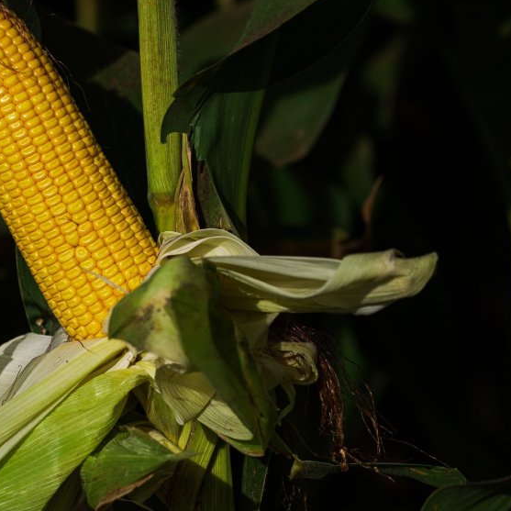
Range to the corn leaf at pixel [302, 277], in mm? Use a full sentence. The camera depth at the corn leaf at pixel [302, 277] is 501 millimeters.
